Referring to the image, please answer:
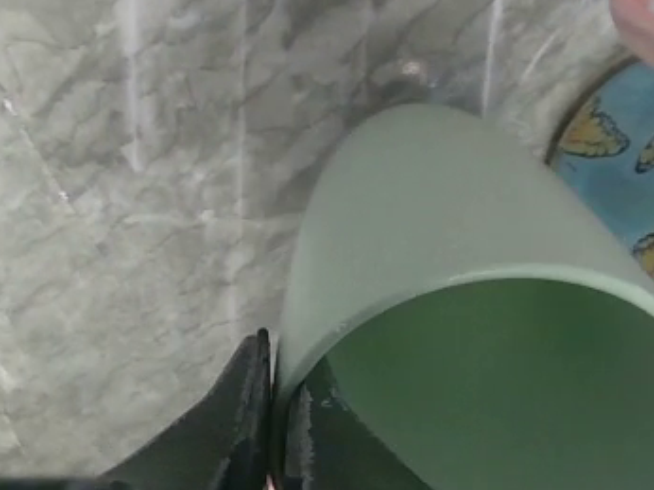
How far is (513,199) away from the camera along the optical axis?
0.423 ft

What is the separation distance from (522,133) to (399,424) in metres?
0.11

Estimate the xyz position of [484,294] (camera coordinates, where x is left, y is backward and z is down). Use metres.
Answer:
(-0.041, -0.191, 0.013)

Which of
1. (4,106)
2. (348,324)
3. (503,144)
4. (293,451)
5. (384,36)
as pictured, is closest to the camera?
(293,451)

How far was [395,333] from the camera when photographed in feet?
0.62

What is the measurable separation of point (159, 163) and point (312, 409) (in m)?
0.12

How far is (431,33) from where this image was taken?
8.42 inches

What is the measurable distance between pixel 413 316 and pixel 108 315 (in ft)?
0.30

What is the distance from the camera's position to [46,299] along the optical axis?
0.21 metres

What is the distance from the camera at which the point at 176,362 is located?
0.768ft

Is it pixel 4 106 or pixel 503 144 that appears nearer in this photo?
pixel 503 144

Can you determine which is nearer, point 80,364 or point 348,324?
point 348,324

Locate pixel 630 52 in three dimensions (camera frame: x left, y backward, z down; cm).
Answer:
(-9.8, -24.1, -6.2)

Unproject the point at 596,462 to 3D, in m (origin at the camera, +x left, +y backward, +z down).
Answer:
(-0.054, -0.146, 0.043)

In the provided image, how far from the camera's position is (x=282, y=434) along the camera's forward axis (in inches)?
3.73

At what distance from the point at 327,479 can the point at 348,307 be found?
0.04 m

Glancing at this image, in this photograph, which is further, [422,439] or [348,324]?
[422,439]

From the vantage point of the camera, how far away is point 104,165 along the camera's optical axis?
198 millimetres

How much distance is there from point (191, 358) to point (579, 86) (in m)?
0.15

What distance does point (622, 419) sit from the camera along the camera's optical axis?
14.6 centimetres

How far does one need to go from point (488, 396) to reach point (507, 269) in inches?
2.94

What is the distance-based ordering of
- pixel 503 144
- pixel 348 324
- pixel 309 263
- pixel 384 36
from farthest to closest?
pixel 384 36
pixel 503 144
pixel 309 263
pixel 348 324

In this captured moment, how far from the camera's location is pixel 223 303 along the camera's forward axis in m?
0.23
